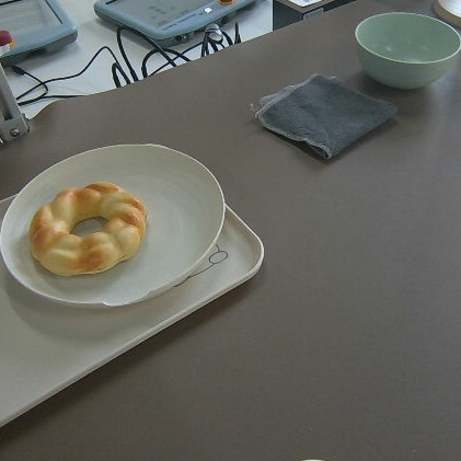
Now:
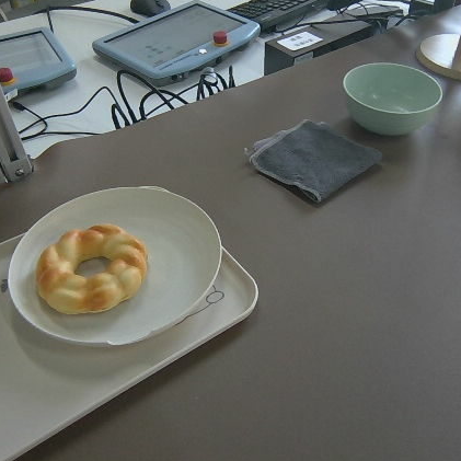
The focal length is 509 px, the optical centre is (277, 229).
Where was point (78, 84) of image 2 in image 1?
[79, 47]
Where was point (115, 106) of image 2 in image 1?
[116, 66]
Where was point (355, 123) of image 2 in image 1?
[368, 76]
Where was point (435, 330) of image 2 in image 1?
[454, 289]
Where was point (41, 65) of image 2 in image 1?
[41, 28]
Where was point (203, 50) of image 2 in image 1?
[208, 9]
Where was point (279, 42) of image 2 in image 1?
out of view
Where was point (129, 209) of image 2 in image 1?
[128, 167]
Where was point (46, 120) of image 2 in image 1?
[47, 84]
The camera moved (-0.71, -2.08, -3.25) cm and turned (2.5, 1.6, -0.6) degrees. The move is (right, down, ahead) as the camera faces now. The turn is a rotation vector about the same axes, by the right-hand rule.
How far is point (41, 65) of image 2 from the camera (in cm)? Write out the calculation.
In image 1: (41, 28)
Lens distortion: small
Corrected for the turn = (41, 28) rotated by (-2.5, -1.6, 0.6) degrees = (30, 48)
Shift in y = 48 - 65 = -17 px
Pixels from centre = 48 - 229 = -181 px
Depth = (focal length * move down - pixels from centre * move ahead) / shift = (509 * (-2.08) - (-181) * (-3.25)) / (-17) = (-1058.72 - 588.25) / (-17) = -1646.97 / (-17) = 96.9 cm
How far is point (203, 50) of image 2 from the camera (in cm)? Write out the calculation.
In image 1: (208, 9)
Lens distortion: small
Corrected for the turn = (208, 9) rotated by (-2.5, -1.6, 0.6) degrees = (197, 33)
Shift in y = 33 - 50 = -17 px
Pixels from centre = 33 - 229 = -196 px
Depth = (focal length * move down - pixels from centre * move ahead) / shift = (509 * (-2.08) - (-196) * (-3.25)) / (-17) = (-1058.72 - 637) / (-17) = -1695.72 / (-17) = 99.7 cm
